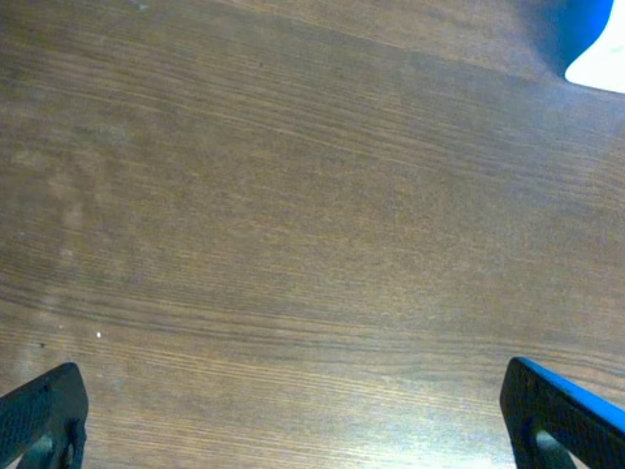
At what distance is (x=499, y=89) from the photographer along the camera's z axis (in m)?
0.386

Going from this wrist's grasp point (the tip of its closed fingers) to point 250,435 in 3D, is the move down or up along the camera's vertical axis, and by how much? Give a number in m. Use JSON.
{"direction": "down", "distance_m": 0.111}

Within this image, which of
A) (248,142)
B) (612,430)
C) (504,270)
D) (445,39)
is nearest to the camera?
(612,430)

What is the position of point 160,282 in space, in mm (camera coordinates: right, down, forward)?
(-112, 35, 307)

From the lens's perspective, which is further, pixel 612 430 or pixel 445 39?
pixel 445 39

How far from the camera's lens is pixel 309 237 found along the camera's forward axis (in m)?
0.332

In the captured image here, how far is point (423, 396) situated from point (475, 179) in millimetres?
185

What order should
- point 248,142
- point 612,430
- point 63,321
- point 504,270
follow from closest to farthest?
point 612,430 < point 63,321 < point 248,142 < point 504,270

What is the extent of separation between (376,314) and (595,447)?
0.871ft

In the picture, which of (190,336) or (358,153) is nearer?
(190,336)

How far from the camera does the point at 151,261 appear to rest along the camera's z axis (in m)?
0.308

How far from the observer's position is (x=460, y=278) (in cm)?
35.0

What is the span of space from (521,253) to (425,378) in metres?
0.135

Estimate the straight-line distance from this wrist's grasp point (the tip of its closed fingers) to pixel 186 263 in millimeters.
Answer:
235

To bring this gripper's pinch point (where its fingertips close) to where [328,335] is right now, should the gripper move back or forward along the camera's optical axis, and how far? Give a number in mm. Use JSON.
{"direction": "forward", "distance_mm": 228}

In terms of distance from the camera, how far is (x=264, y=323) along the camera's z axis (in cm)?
31.6

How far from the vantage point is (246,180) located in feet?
1.084

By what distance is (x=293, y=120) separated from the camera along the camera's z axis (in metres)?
0.345

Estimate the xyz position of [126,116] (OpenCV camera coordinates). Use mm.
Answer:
(-144, -91, 321)

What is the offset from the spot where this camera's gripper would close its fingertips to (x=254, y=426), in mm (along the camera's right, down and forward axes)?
(-38, 105, 208)

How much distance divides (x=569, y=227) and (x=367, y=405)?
0.772 ft

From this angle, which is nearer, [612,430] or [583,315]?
[612,430]

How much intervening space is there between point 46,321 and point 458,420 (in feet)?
1.034

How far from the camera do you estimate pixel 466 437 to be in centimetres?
33.1

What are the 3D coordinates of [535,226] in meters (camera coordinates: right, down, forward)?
(0.193, -0.007, 0.371)

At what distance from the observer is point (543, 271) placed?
36.5 centimetres

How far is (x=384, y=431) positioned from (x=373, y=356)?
56 millimetres
